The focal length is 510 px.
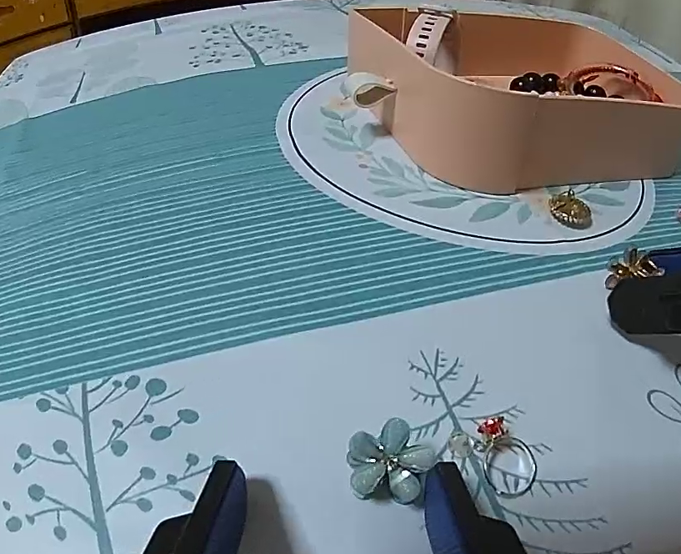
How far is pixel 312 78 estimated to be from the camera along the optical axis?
0.304 m

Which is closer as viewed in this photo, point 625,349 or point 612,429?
point 612,429

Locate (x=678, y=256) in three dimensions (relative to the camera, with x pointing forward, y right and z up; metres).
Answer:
(0.161, 0.125, 0.012)

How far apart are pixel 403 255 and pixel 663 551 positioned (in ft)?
0.434

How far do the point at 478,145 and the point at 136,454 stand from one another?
0.557 feet

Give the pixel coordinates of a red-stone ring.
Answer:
(507, 459)

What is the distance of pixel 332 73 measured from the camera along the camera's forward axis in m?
0.310

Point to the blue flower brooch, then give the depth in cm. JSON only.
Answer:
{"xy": [387, 459], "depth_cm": 12.7}

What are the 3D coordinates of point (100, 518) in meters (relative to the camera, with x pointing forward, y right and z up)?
(0.113, -0.064, -0.062)

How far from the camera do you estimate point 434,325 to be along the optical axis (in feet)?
0.533

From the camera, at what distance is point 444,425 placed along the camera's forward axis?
5.36 inches

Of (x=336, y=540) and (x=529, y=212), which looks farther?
(x=529, y=212)

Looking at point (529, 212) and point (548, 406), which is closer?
point (548, 406)

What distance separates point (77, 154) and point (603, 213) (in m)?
0.265

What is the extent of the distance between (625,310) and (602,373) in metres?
0.023

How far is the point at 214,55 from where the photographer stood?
0.342 meters

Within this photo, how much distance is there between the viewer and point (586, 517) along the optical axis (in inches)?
4.55

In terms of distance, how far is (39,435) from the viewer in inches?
5.10

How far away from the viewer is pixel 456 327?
162 mm
